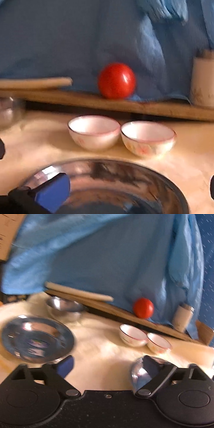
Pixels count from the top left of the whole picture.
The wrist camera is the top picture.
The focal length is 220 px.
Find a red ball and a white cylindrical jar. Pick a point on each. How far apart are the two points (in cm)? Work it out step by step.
Red ball: pixel (117, 80), depth ≈ 38.1 cm
White cylindrical jar: pixel (208, 78), depth ≈ 38.4 cm
Gap in the image plane ≈ 16.4 cm
Depth gap = 38.4 − 38.1 = 0.3 cm
Total distance = √(gap in the image plane² + depth gap²) = √(16.4² + 0.3²) = 16.4 cm
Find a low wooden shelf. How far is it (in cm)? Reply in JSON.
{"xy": [167, 107], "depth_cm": 38.1}
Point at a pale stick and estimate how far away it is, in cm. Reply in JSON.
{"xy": [25, 83], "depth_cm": 41.5}
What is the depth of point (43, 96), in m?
0.400
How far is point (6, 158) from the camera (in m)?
0.276
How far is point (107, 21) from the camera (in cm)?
39.2
